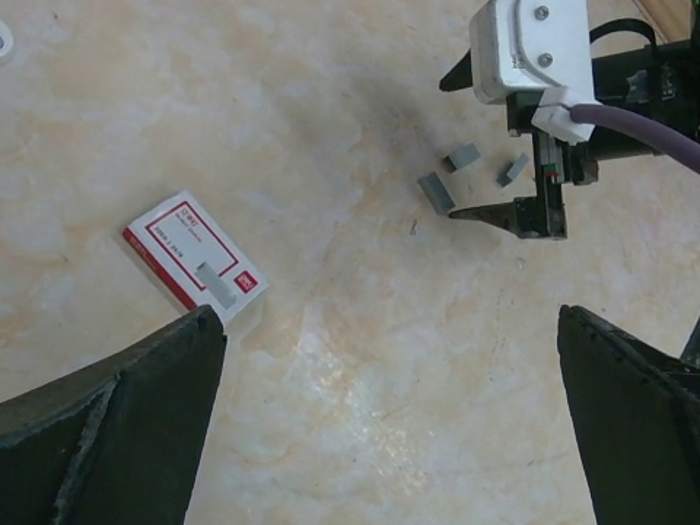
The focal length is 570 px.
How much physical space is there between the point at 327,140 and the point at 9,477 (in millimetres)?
324

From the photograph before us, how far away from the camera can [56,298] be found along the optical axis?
10.74 inches

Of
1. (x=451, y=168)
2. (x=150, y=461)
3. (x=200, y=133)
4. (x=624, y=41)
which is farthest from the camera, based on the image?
(x=624, y=41)

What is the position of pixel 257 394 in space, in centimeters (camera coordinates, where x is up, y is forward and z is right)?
(-6.8, 30.1, -4.8)

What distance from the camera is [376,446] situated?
0.32m

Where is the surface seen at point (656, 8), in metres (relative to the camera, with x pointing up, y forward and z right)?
(0.305, 0.647, 0.368)

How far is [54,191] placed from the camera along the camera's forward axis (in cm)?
28.8

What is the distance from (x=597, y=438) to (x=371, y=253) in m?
0.25

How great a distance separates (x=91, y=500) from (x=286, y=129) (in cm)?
30.0

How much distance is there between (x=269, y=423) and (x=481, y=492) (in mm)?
141

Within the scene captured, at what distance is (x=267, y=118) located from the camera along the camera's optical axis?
0.36m

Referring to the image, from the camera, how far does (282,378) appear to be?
310mm

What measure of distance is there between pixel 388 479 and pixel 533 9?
0.815 feet

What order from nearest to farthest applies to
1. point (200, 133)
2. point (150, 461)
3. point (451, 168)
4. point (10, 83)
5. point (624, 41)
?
point (150, 461) < point (10, 83) < point (200, 133) < point (451, 168) < point (624, 41)

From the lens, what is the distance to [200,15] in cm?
36.1

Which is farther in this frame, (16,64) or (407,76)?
(407,76)

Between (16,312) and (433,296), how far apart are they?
0.23 meters

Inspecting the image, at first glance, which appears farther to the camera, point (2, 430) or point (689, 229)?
point (689, 229)

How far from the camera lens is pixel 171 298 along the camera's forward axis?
296mm

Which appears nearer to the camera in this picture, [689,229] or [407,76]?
[407,76]

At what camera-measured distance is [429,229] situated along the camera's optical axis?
0.39m

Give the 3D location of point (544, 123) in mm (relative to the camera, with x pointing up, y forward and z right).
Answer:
(59, 237, 83)

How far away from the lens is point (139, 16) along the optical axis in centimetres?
34.1
